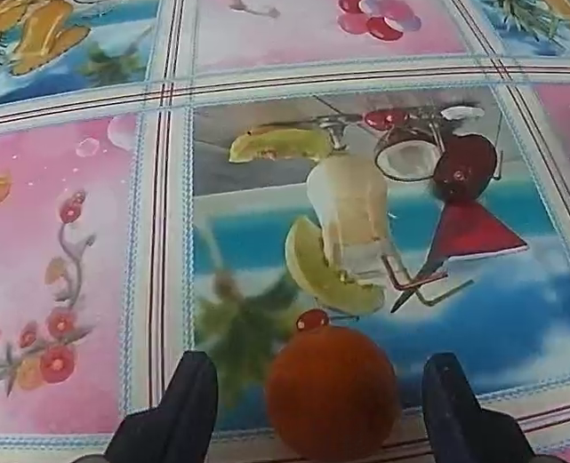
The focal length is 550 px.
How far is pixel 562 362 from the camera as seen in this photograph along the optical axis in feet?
0.474

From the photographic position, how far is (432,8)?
254 millimetres

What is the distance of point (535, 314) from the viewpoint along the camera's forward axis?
154 millimetres

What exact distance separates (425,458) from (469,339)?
38 millimetres

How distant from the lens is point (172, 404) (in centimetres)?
10.1

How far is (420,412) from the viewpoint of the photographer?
0.456ft

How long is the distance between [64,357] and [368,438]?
9.2cm

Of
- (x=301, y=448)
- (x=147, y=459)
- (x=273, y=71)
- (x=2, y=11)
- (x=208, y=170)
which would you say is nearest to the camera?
(x=147, y=459)

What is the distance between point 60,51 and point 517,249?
0.732 feet

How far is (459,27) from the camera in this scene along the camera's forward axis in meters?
0.244

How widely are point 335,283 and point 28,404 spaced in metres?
0.100

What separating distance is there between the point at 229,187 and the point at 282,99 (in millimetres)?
48

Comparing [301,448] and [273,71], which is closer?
[301,448]

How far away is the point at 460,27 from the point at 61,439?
239 millimetres

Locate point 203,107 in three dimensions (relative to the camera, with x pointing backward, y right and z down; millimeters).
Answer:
(-211, -33, -48)

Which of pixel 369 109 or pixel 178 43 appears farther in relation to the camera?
pixel 178 43

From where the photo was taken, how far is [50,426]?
13.9 centimetres

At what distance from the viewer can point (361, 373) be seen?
0.119 metres

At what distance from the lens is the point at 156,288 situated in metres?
0.166

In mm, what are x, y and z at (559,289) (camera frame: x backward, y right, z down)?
(-159, 87, 19)

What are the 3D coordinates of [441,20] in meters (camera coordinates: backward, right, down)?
(-0.246, 0.076, -0.103)

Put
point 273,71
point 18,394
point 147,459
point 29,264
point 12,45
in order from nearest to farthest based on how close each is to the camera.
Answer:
point 147,459
point 18,394
point 29,264
point 273,71
point 12,45
